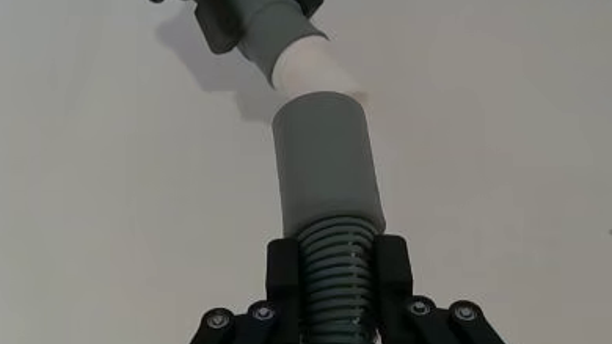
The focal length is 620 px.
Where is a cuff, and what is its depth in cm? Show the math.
Position in the image: (325, 161)
Endpoints: (278, 170), (372, 158)
Size in the image = √((372 − 278)² + (170 − 158)²) = 95 px
Real size ≈ 2.7 cm
Depth = focal length × real size / size in the image = 620 × 2.7 / 95 = 17.6 cm
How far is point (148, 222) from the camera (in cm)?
28.6
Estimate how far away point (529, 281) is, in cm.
28.6
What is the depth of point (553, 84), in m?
0.365
